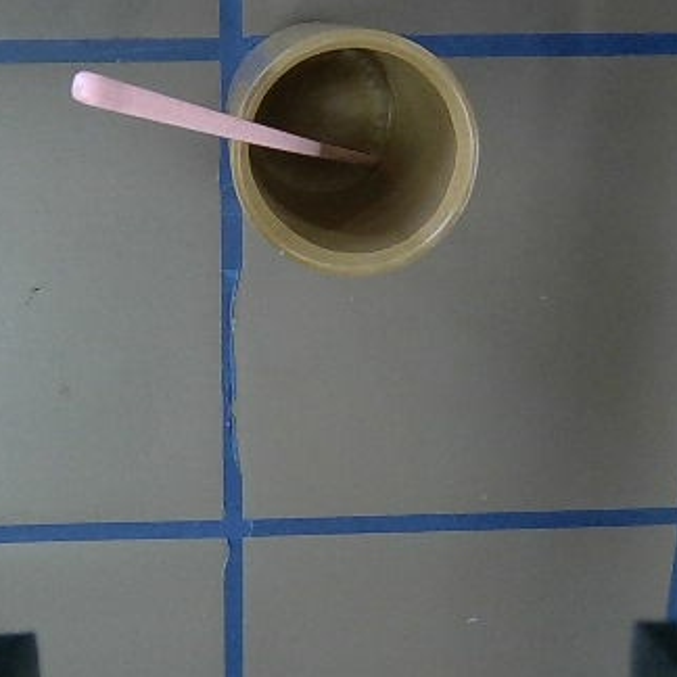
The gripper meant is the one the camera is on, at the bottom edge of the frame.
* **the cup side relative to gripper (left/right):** right
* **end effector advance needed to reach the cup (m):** 0.275
